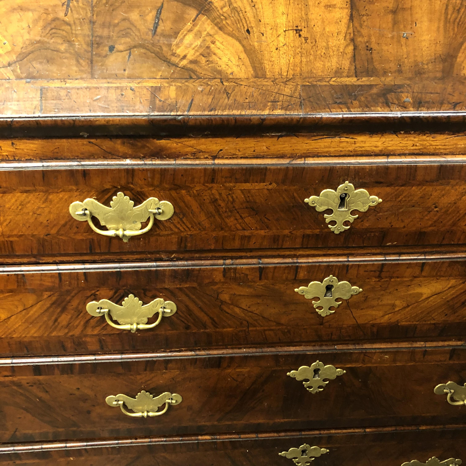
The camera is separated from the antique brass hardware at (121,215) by 636 mm.
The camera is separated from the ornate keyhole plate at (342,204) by 650 mm.
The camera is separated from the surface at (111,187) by 629 mm.
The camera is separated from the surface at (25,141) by 607 mm.
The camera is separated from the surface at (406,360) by 752 mm.
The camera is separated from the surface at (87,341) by 710 mm.
